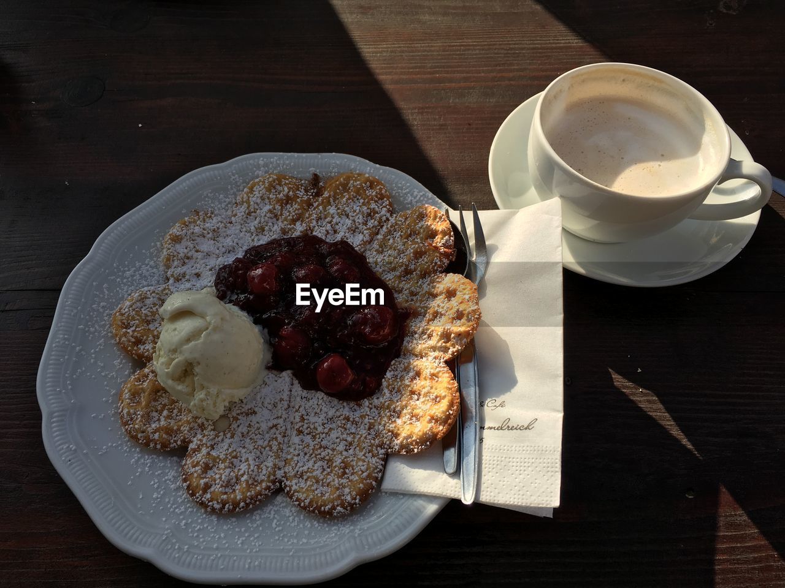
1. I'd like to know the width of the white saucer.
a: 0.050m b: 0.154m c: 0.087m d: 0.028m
b
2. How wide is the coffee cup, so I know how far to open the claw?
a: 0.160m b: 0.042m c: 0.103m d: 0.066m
c
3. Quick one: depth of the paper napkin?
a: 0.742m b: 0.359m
b
